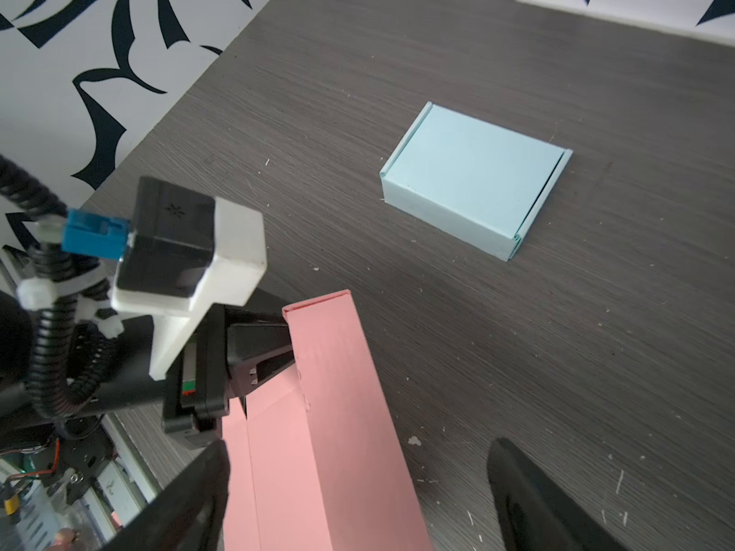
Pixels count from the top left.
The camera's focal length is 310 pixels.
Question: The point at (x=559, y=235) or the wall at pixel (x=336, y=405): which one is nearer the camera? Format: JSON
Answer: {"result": "wall at pixel (x=336, y=405)"}

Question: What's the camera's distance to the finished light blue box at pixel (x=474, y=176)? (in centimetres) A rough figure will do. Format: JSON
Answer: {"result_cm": 30}

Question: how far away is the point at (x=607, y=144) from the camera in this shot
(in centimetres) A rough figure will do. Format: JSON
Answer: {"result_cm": 33}

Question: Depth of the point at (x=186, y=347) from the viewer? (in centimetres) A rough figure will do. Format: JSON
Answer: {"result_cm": 16}

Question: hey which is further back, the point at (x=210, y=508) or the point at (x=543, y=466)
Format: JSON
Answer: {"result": "point at (x=543, y=466)"}

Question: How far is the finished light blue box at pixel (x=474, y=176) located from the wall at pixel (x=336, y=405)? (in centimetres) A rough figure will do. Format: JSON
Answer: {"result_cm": 25}

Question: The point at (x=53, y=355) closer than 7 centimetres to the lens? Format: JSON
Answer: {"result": false}

